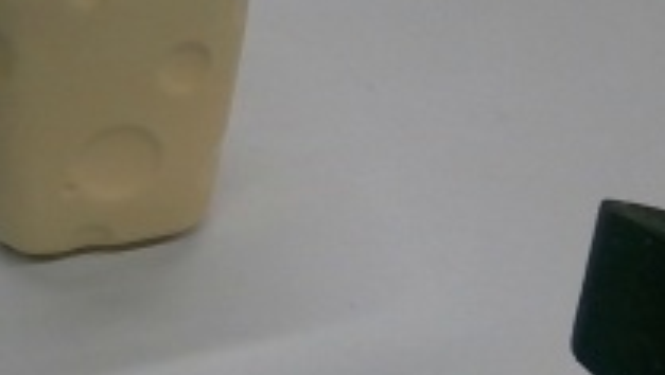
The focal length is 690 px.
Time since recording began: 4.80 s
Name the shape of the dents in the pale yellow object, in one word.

round

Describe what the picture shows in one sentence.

A yellowish block with dimples like a piece of cheese sits at the upper left of a plain white surface, with a very dark object partly visible at the right edge.

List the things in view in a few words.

yellowish dimpled block, dark object, white surface

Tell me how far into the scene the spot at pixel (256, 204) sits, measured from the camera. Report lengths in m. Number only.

0.272

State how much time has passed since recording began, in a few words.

4.80 s

